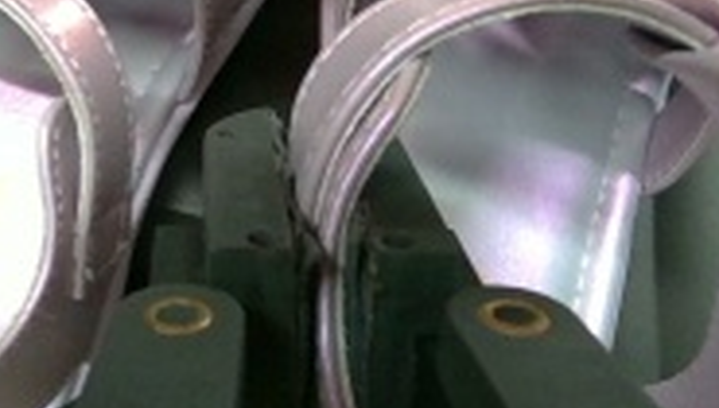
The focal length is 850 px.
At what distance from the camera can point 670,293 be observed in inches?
6.31

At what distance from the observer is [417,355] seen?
8.4cm

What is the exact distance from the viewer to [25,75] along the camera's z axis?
163mm

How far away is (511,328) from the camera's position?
0.245ft

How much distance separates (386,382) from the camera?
85mm

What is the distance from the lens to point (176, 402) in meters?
0.063

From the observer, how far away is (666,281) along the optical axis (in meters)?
0.163

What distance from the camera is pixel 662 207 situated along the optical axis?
0.561 ft

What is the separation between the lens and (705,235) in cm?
16.5
